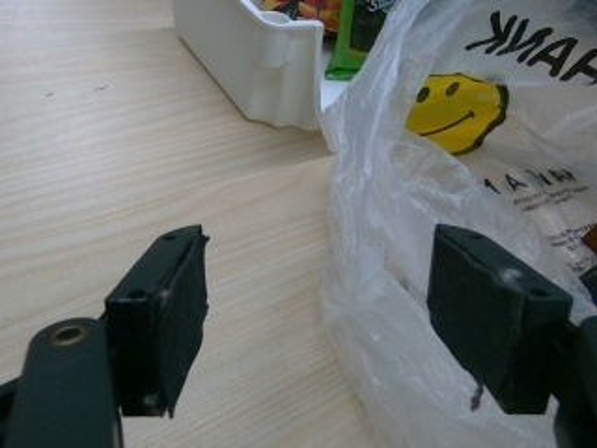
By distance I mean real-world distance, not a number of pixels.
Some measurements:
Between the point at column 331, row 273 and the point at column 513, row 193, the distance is 16.0 centimetres.
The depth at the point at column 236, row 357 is 17.6 centimetres.
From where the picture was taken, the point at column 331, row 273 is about 21.0 centimetres away.
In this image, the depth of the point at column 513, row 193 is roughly 28.5 centimetres.
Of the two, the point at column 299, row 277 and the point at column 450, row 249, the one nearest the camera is the point at column 450, row 249.
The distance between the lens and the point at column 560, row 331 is 7.2 centimetres.
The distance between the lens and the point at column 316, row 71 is 24.4 centimetres.
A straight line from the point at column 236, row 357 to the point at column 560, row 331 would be 13.3 centimetres long.
